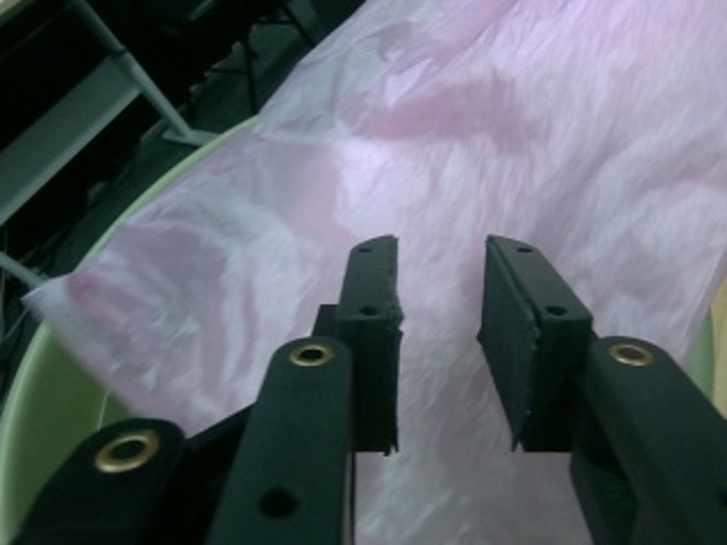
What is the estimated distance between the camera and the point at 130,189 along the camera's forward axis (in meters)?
1.96

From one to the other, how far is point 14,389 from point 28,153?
1826 millimetres

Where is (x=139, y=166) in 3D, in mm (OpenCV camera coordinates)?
(-886, -421, 2032)

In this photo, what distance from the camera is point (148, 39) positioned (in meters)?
1.90

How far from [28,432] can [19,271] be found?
5.855 ft

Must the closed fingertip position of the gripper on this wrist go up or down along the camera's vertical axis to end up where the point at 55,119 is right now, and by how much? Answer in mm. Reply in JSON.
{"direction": "up", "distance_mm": 518}

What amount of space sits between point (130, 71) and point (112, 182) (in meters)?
0.47

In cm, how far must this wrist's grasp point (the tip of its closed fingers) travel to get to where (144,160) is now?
218.3

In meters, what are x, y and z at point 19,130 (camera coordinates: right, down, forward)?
(-1.121, -0.465, 1.694)

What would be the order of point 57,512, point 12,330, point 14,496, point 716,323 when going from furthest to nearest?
1. point 12,330
2. point 716,323
3. point 14,496
4. point 57,512

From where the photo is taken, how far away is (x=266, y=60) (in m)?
2.18

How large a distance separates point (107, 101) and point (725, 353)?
2000 mm

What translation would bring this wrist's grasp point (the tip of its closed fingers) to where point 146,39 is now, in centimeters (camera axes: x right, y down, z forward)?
(-82.1, -87.4, 177.8)

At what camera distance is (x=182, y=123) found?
1966mm

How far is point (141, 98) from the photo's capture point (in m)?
2.03

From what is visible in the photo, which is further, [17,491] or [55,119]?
[55,119]

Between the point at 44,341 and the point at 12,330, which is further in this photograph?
the point at 12,330

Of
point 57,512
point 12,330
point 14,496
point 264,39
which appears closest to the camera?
point 57,512

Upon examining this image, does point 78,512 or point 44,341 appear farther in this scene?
point 44,341

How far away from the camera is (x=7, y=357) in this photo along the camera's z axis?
161.3cm

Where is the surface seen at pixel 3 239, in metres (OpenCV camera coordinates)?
(-1.227, -0.113, 1.777)

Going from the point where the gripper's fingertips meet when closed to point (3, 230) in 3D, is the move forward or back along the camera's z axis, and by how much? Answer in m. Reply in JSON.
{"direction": "forward", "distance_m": 1.664}

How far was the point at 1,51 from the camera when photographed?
158.3cm

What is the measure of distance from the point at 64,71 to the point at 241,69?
690mm

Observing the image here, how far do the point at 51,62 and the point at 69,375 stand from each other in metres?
1.91

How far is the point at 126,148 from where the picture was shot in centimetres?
207.2

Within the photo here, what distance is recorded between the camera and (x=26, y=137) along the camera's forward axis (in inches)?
65.45
